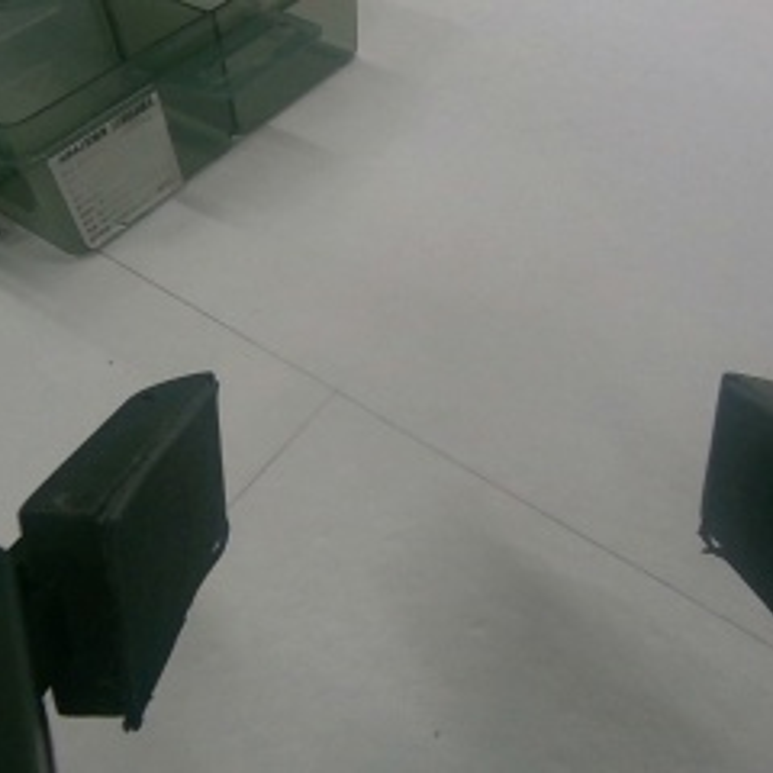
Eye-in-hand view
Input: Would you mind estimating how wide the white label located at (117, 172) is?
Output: about 3.3 cm
